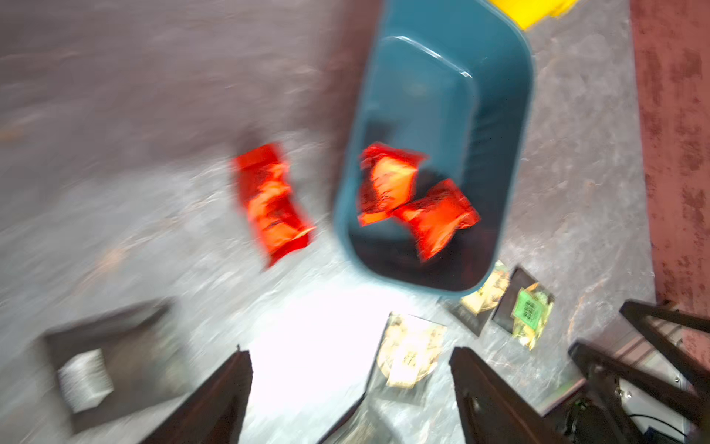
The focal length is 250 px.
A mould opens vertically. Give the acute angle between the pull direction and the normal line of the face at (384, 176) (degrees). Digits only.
37
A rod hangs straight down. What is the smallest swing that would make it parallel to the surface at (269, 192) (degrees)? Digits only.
71
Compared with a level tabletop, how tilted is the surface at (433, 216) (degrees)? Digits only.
27
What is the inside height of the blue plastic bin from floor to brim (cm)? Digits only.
6.3
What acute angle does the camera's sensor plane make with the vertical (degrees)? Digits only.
70
